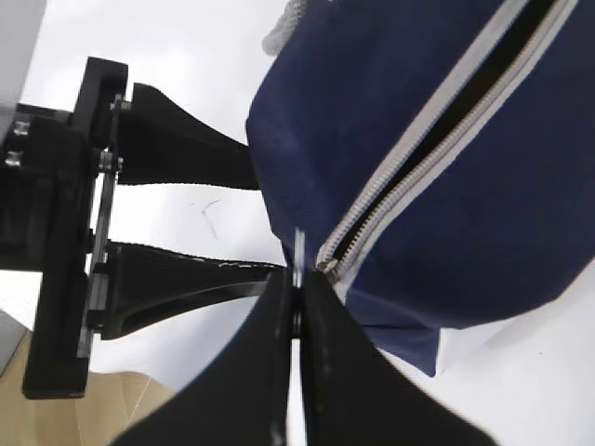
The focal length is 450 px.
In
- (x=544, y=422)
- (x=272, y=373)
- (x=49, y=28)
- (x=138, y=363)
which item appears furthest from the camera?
(x=49, y=28)

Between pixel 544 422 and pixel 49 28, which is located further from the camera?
pixel 49 28

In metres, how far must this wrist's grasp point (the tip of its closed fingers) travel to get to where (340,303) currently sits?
0.03

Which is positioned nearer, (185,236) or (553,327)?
(553,327)

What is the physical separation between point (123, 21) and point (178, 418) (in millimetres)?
542

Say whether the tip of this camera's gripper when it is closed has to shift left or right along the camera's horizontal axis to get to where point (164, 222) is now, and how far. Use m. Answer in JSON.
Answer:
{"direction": "left", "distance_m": 0.129}

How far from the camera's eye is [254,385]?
0.231 ft

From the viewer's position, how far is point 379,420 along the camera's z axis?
0.06 m

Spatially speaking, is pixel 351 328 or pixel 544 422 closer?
pixel 351 328

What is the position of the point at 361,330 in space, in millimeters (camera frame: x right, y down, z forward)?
(12, 24, 88)

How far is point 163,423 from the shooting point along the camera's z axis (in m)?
0.06

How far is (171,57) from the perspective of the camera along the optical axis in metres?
0.48

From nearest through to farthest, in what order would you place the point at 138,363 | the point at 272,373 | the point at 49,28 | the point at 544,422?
the point at 272,373, the point at 544,422, the point at 138,363, the point at 49,28

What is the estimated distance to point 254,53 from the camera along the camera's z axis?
455mm

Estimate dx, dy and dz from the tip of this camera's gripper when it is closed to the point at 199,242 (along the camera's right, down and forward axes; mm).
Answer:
(-92, 9, 302)

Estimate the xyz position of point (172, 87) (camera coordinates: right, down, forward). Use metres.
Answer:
(-0.132, -0.123, 0.474)

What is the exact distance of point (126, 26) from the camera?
1.678 feet

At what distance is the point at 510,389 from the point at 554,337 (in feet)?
0.16

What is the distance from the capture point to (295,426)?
35.8 centimetres

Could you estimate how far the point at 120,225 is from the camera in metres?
0.45

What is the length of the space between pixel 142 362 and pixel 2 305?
18.0 centimetres

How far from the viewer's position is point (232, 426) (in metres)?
0.06

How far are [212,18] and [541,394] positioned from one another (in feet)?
1.47

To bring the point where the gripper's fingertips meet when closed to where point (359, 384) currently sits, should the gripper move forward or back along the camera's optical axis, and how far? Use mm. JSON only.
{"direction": "back", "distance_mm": 50}

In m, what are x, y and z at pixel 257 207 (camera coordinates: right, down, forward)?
(-0.039, 0.001, 0.415)

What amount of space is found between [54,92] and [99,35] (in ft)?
0.27
